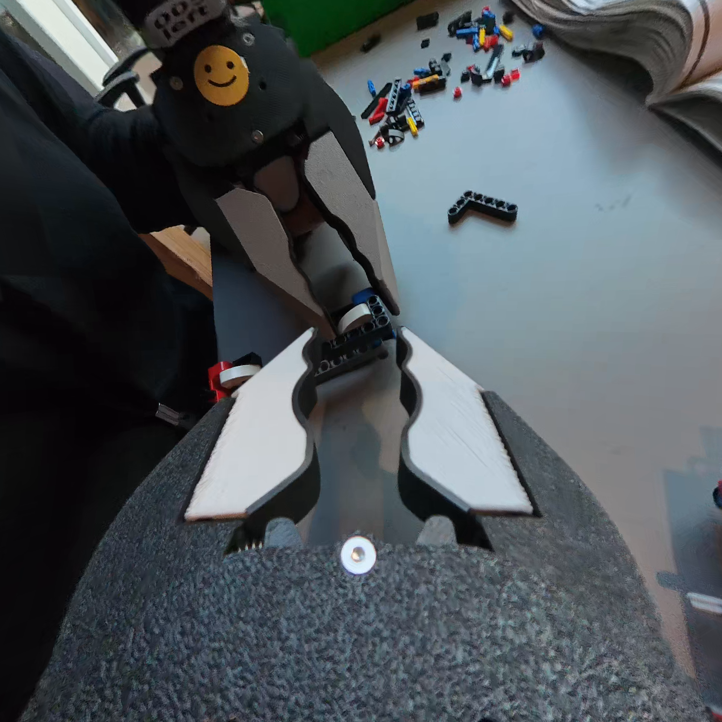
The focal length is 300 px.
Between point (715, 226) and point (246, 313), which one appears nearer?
point (715, 226)

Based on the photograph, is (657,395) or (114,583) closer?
(114,583)

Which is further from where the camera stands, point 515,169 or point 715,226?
point 515,169

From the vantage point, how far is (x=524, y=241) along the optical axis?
185 mm

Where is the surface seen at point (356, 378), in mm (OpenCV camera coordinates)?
(-3, 11, 185)

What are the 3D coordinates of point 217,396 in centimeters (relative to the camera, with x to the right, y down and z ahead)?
(-8.9, 2.2, 18.8)

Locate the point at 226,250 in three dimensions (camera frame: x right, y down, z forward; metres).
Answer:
(-0.127, -0.104, 0.285)

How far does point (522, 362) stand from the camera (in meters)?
0.157

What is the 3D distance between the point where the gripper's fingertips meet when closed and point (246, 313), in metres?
0.129

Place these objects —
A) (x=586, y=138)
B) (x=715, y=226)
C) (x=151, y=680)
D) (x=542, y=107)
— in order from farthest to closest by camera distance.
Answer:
(x=542, y=107) > (x=586, y=138) > (x=715, y=226) > (x=151, y=680)

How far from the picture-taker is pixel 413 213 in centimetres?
22.6

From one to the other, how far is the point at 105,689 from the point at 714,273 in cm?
24.1

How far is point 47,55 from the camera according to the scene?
2.811 m

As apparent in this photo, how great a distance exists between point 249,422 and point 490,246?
0.180 metres

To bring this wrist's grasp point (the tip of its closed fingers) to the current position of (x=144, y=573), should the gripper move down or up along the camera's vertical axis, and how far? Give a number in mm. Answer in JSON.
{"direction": "down", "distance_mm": 51}

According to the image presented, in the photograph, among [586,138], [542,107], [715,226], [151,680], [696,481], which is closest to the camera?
[151,680]

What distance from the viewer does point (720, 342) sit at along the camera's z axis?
0.132m

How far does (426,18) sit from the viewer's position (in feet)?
1.054

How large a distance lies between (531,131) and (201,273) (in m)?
0.956

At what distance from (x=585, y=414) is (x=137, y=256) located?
27.5 centimetres

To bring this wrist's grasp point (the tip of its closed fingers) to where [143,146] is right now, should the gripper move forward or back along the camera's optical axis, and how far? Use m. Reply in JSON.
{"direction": "forward", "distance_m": 0.078}

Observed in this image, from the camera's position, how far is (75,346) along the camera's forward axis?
14.7 centimetres

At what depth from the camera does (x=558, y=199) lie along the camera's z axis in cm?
18.9

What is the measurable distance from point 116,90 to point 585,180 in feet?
4.085

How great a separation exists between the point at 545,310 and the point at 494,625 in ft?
0.521

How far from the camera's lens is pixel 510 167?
212 millimetres

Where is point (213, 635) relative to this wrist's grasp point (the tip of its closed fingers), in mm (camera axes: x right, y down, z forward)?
(-20, 53, -110)
